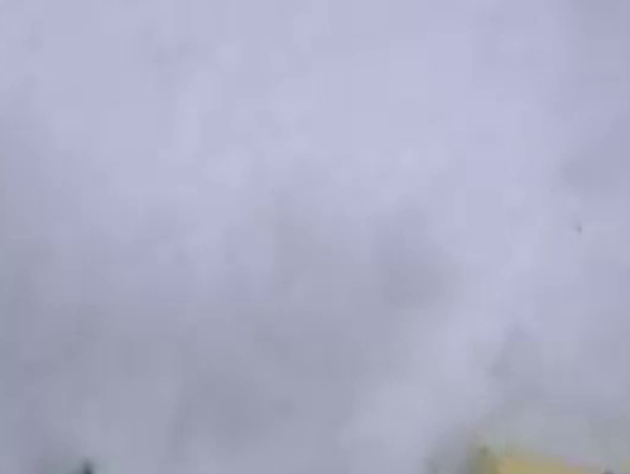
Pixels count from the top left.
Quick sanity check: the surface at 484,378 more than 6 centimeters out from the camera? (yes/no) Answer: Yes.
Quick sanity check: the surface at 183,10 more than 20 centimeters out from the camera? (yes/no) Answer: No.
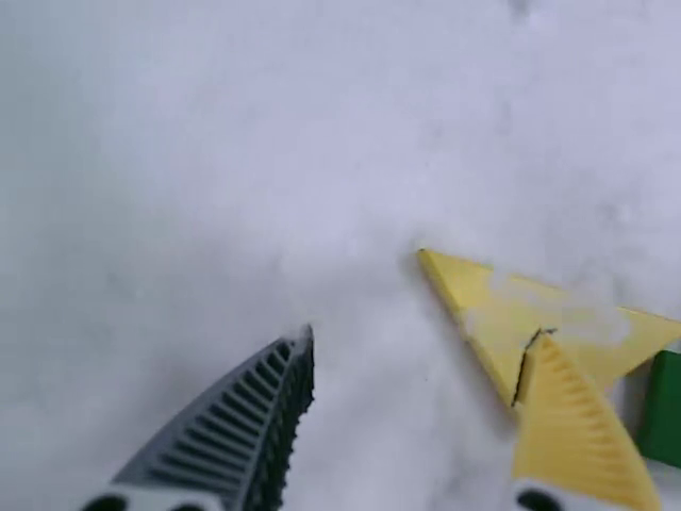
Quick sanity check: the surface at 365,373 more than 8 centimeters out from the camera? (yes/no) Answer: Yes.
Quick sanity check: the surface at 201,21 more than 31 centimeters out from the camera? (yes/no) Answer: No.
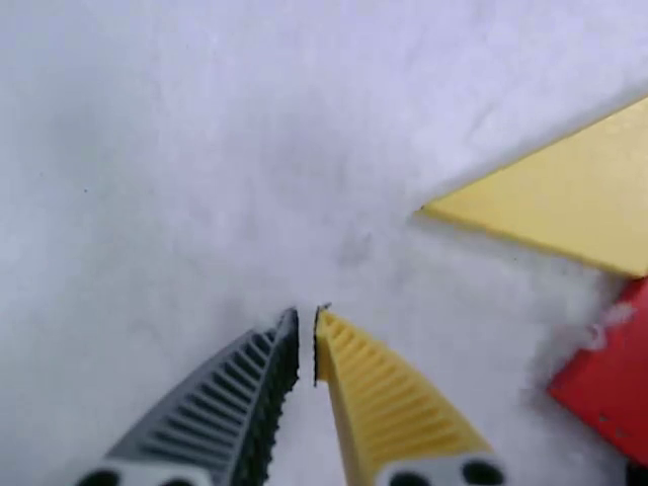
Quick sanity check: the surface at 104,140 more than 6 centimeters out from the camera? (yes/no) Answer: Yes.
Quick sanity check: the surface at 211,25 more than 30 centimeters out from the camera? (yes/no) Answer: No.
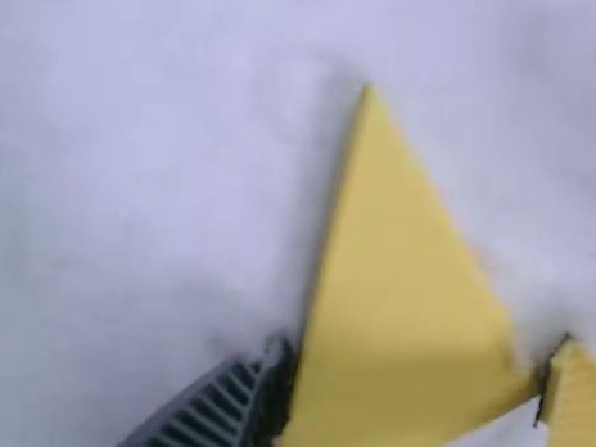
Quick sanity check: the surface at 560,198 more than 5 centimeters out from the camera? (yes/no) Answer: Yes.
Quick sanity check: the surface at 221,93 more than 20 centimeters out from the camera? (yes/no) Answer: No.
